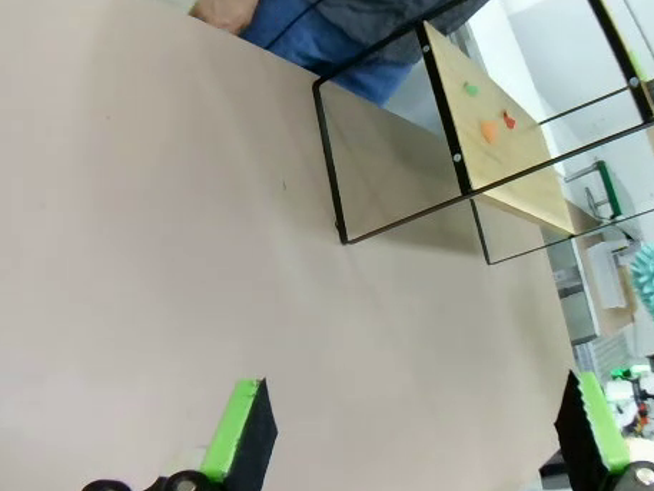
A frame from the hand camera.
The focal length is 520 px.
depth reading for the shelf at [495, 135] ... 566 millimeters
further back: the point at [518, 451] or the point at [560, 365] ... the point at [560, 365]
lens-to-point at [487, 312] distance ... 801 millimeters
